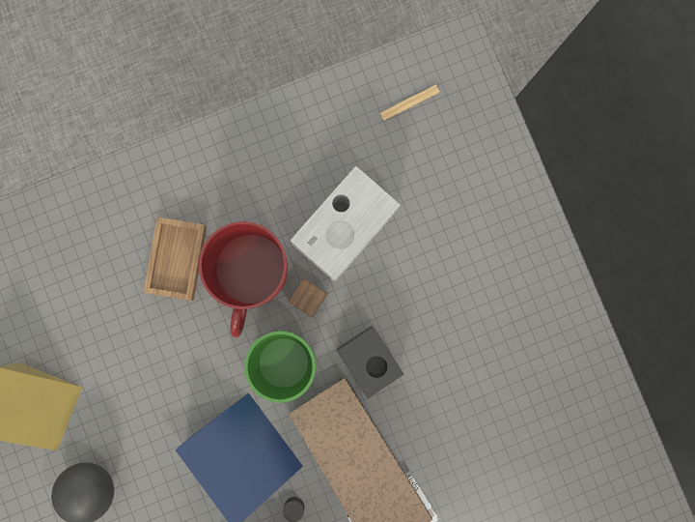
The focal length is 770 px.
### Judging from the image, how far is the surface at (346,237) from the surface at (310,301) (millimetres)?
84

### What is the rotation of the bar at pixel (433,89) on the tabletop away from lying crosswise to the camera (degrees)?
27

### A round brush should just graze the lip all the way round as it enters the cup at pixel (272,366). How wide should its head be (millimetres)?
71

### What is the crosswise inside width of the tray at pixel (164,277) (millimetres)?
43

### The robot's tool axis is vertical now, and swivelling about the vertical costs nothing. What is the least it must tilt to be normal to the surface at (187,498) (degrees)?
0

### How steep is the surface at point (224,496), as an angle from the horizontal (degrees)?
35

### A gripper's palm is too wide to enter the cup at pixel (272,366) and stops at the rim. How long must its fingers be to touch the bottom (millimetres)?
60

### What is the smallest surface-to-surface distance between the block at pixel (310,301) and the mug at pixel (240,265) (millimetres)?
14

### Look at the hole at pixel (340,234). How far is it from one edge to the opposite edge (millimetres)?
32

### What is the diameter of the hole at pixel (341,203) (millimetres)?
20

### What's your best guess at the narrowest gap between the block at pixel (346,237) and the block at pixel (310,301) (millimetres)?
16

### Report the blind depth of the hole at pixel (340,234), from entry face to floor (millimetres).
9

